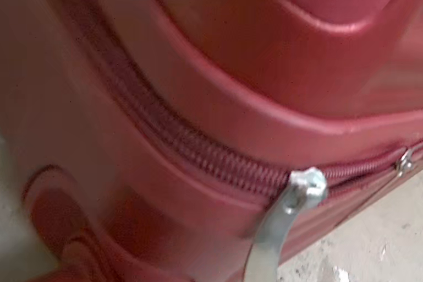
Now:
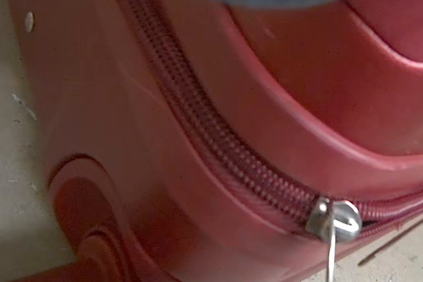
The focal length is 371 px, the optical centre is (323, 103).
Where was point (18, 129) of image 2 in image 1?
out of view
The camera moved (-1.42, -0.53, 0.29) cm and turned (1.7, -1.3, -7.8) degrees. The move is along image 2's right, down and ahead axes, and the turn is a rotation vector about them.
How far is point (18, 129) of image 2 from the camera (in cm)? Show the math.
In image 1: out of view, so can't triangulate
Depth ≈ 18.5 cm
